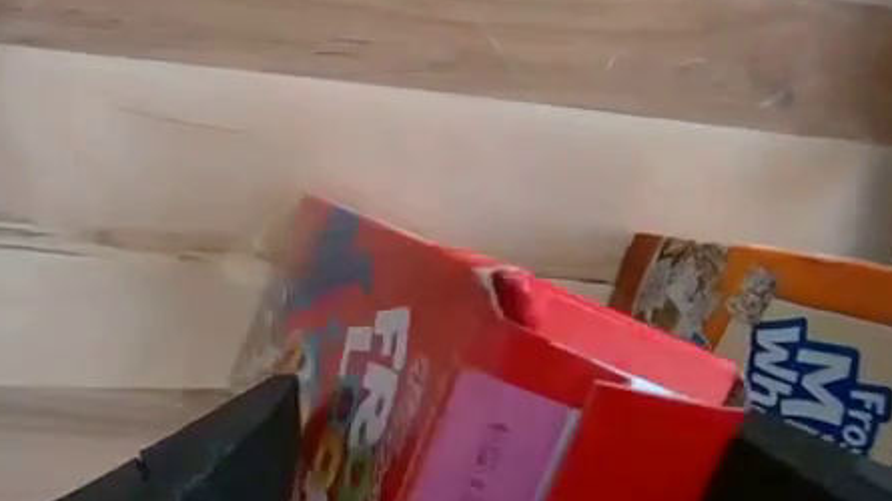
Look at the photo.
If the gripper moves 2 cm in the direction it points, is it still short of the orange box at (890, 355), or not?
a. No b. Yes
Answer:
a. No
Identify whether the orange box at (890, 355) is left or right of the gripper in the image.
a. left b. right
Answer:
b. right
